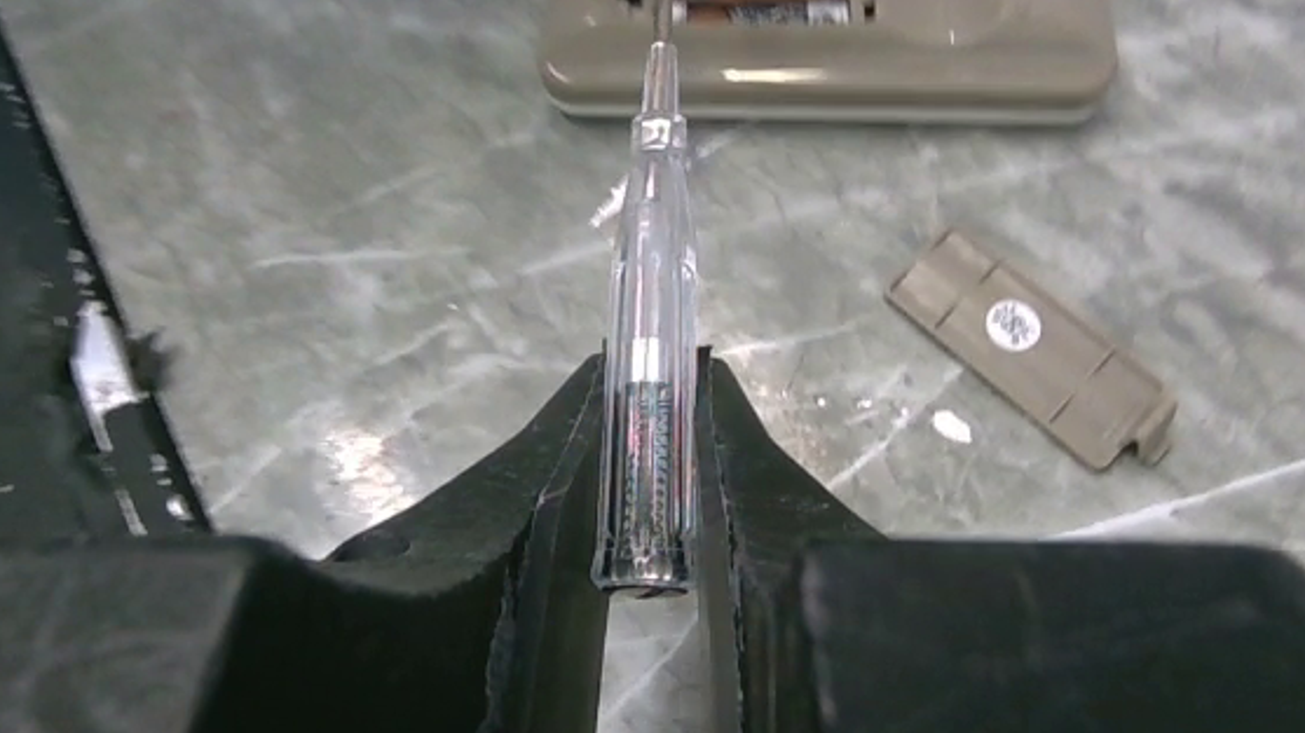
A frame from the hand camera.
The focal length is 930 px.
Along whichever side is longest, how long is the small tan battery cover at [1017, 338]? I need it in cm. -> about 6 cm
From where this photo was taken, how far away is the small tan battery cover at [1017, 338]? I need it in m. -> about 0.19 m
